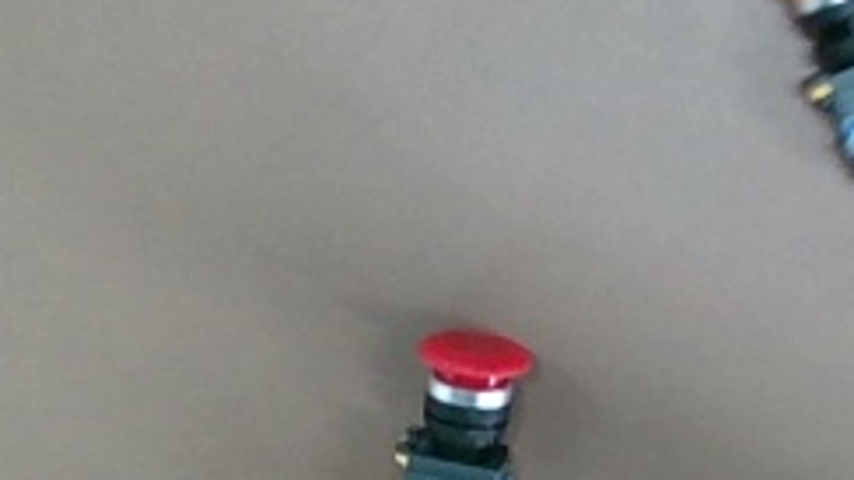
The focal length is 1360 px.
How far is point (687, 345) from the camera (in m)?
0.472
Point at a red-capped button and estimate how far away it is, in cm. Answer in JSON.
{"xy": [470, 359], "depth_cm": 45.2}
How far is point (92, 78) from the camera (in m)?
0.485
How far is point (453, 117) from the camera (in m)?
0.475
